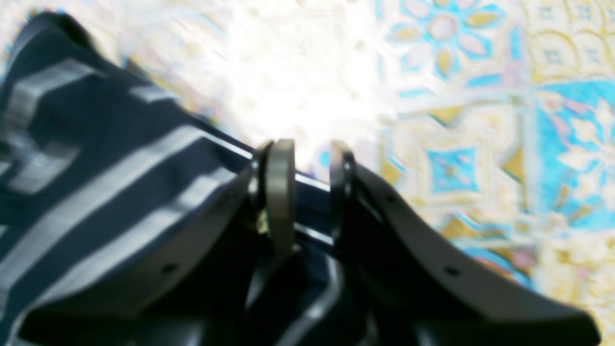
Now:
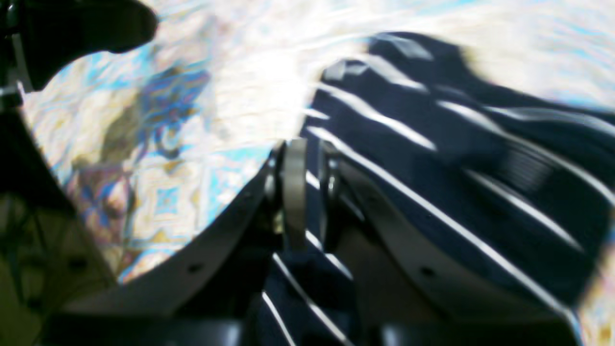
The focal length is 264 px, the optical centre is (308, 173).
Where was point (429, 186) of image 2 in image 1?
hidden
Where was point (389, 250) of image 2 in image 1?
on the gripper
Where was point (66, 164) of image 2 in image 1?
out of view
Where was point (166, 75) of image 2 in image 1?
out of view
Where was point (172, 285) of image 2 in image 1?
on the gripper
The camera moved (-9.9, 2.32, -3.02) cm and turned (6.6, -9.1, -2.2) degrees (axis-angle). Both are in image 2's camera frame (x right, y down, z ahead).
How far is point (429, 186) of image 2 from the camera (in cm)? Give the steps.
In image 1: hidden, so can't triangulate
Depth: about 17.8 cm
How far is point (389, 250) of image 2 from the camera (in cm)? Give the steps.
In image 1: it moves with the camera, so can't triangulate
Depth: about 6.1 cm
